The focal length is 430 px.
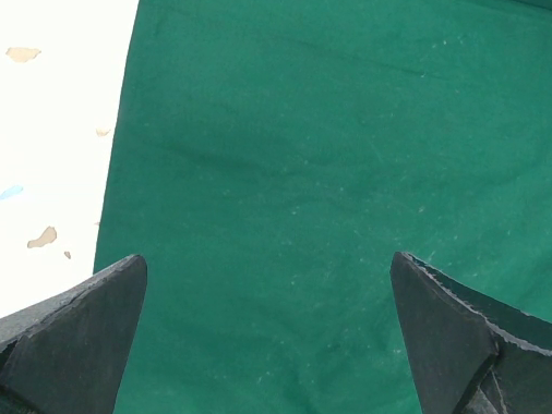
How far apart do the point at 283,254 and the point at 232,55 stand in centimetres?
13.6

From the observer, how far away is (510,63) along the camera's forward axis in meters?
0.32

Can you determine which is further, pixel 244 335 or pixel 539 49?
pixel 539 49

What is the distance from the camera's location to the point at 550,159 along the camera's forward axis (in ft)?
1.06

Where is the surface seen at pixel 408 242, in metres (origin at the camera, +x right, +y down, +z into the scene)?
(0.096, 0.026, 0.305)

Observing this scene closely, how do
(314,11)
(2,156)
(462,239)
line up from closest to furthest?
1. (2,156)
2. (314,11)
3. (462,239)

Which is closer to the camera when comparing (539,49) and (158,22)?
(158,22)

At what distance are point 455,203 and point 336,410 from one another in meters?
0.17

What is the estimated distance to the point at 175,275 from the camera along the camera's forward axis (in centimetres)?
27.7

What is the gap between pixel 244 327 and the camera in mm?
285

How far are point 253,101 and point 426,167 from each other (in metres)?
0.13

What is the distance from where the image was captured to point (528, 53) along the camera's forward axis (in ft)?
1.04

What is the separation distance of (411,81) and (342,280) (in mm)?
152

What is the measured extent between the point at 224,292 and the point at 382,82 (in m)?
0.18

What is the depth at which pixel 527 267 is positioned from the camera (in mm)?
317

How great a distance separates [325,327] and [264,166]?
11.9cm

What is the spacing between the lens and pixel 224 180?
280 millimetres

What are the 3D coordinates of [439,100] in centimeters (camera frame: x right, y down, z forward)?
(12.0, -7.8, 30.5)

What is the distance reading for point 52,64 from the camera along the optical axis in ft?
0.86

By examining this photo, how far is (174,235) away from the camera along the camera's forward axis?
276 millimetres

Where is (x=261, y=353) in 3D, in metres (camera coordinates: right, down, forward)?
(-0.010, 0.097, 0.287)

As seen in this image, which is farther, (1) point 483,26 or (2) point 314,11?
(1) point 483,26

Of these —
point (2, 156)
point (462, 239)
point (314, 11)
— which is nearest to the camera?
point (2, 156)
